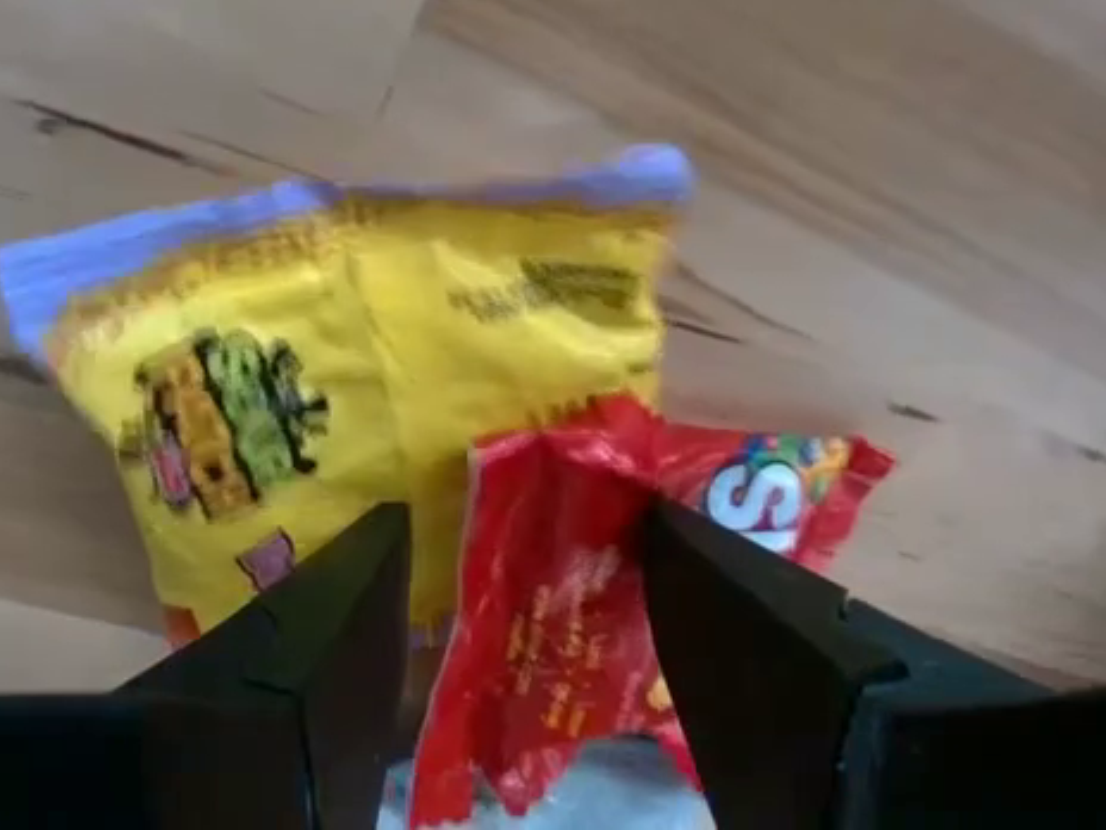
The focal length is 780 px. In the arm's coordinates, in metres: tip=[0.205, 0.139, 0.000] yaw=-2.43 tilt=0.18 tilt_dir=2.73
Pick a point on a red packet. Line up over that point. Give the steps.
Red packet: pixel (556, 616)
Spot straight below the gripper: (537, 533)
Gap right in the picture: about 0.002 m
Gap up in the picture: about -0.011 m
Picture right, in the arm's axes = (cos(yaw), sin(yaw)) = (cos(-2.43), sin(-2.43)) = (-0.757, -0.653)
Picture up, in the arm's axes = (-sin(yaw), cos(yaw)) = (0.653, -0.757)
Move = gap right * picture right + gap up * picture up = 0.002 * (-0.757, -0.653) + (-0.011) * (0.653, -0.757) = (-0.009, 0.007) m
New position = tip + move = (0.205, 0.139) + (-0.009, 0.007) = (0.196, 0.146) m
Distance to move = sqrt((-0.009)^2 + 0.007^2) = 0.011 m
Already lined up (within 0.02 m)? 0.011 < 0.02, so yes
